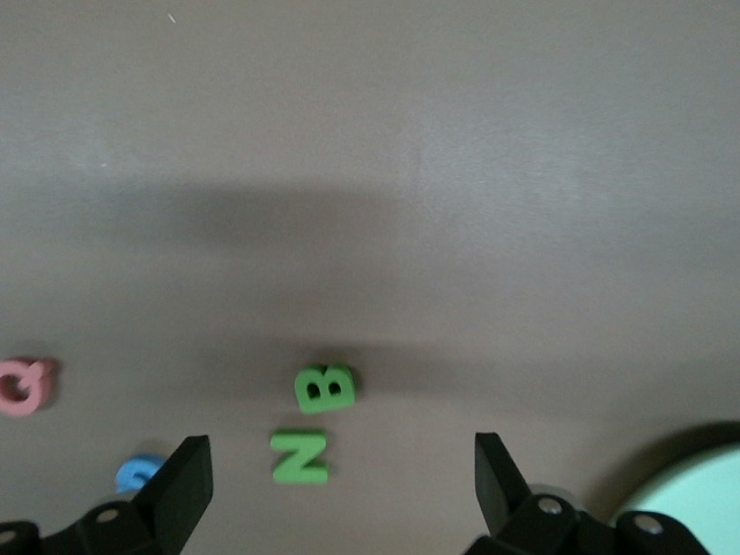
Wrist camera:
**How far are the fingers' ends from the mint plate @ column 687, row 500 (cm)?**
22.3 cm

